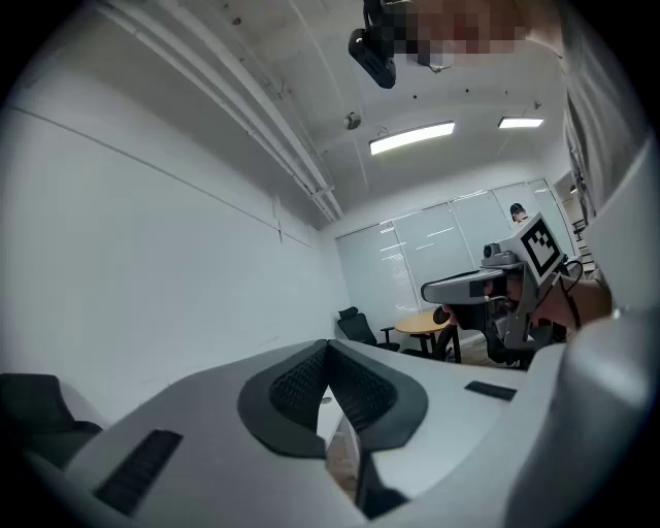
As for the point at <303, 314> and the point at <361, 223>, the farther away is the point at <361, 223>.
Measured from the camera, the point at <395, 275> is 2.26 meters away.
The point at <357, 233> lies at roughly 2.58 meters from the camera.
Measured from the camera, the point at <380, 321> is 2.23 meters away.
